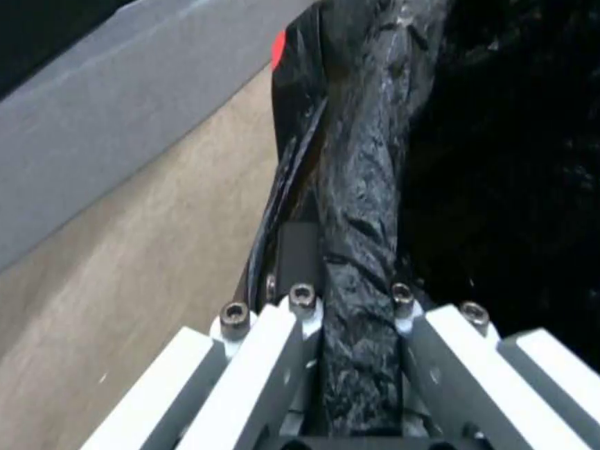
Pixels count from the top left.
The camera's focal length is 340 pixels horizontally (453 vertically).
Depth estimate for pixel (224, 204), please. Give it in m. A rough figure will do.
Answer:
About 0.56 meters
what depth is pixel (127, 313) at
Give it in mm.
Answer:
About 453 millimeters
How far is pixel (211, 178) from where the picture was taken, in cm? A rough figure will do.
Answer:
About 57 centimeters
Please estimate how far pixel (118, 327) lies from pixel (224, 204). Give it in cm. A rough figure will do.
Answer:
About 20 centimeters
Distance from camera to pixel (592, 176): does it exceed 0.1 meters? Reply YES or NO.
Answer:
YES
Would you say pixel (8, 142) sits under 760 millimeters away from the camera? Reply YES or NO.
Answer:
YES
